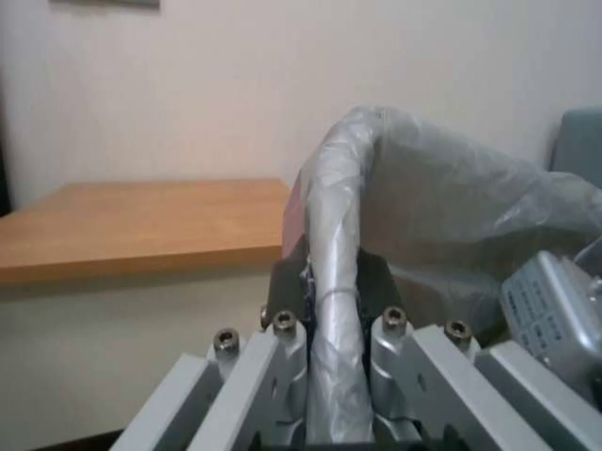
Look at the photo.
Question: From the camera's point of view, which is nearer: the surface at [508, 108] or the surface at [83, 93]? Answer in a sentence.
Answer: Pretty sure it's the surface at [83, 93].

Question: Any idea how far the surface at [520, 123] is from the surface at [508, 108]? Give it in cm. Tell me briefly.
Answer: Somewhere around 6.3 centimetres.

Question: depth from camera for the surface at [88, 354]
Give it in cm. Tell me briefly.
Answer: 34.5 centimetres from the camera.

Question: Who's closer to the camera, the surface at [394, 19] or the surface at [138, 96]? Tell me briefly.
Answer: Should be the surface at [138, 96].

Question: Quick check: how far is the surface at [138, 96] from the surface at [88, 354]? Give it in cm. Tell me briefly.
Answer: Roughly 37.7 centimetres in a straight line.

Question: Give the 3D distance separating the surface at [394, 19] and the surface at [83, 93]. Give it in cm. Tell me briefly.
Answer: Straight line: 64.3 centimetres.

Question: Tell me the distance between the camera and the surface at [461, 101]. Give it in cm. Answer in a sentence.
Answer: I'd estimate 78.6 centimetres.

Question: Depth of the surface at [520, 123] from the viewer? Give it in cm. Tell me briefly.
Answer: Estimated at 85.9 centimetres.

